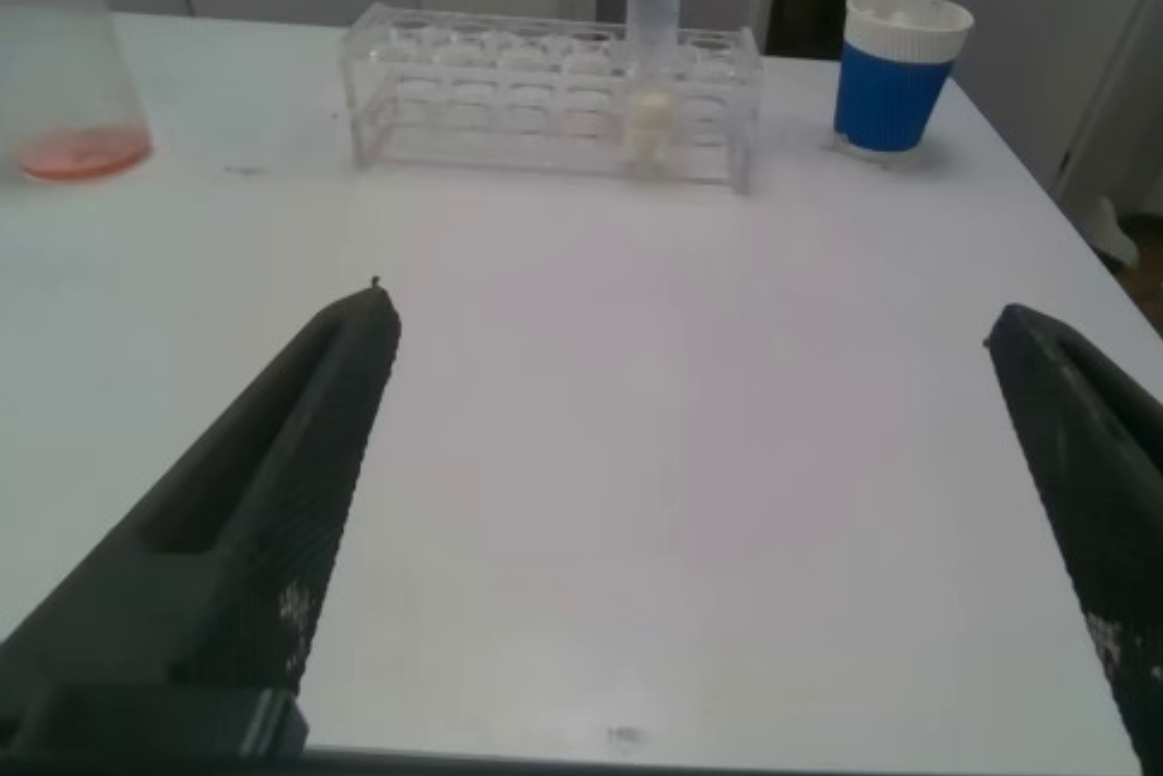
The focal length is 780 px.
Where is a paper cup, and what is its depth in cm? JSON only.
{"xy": [899, 46], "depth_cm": 46.6}
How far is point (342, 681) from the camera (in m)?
0.230
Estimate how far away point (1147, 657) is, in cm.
8.2
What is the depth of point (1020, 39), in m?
1.454
